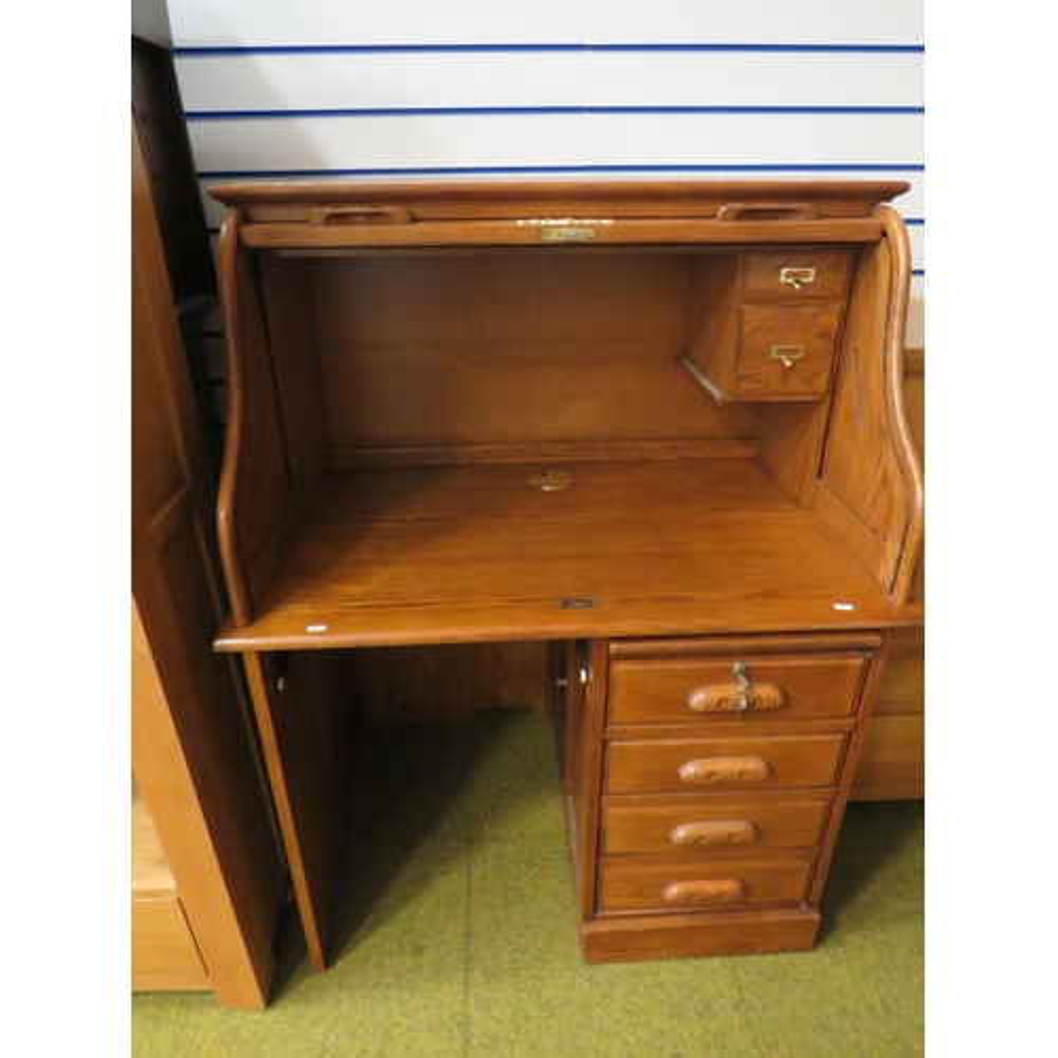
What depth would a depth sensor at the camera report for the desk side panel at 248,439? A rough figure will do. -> 1.19 m.
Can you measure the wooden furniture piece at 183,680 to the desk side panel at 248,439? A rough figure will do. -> 0.34 m.
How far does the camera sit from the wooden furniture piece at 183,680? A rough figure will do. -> 1.16 m.
